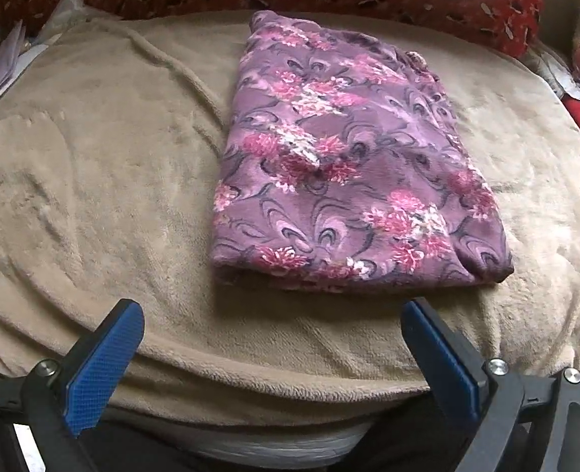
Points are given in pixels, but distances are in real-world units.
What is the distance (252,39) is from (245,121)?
0.14 metres

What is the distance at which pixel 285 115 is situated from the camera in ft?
0.74

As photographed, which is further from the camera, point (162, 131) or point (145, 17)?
point (145, 17)

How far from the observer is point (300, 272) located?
0.588 feet

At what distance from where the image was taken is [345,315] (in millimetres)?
199

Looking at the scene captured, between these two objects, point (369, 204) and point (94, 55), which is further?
point (94, 55)

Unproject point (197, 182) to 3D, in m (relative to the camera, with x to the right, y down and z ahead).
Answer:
(-0.072, -0.041, 0.230)

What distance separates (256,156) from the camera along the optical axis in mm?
206

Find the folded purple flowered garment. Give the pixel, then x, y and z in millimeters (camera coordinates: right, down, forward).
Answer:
(347,164), at (41, -51, 216)

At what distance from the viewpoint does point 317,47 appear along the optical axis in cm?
27.5

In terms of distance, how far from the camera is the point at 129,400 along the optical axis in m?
0.18

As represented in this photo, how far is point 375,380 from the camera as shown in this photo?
0.18 meters

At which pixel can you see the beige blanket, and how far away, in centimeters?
(85, 184), 22.2 centimeters

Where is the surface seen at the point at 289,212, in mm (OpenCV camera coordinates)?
(0, -15, 201)

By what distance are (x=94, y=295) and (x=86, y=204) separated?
78mm

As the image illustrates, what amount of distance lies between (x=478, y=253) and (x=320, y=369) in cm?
14.2

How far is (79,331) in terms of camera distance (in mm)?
180

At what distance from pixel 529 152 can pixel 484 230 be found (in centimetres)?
21.6
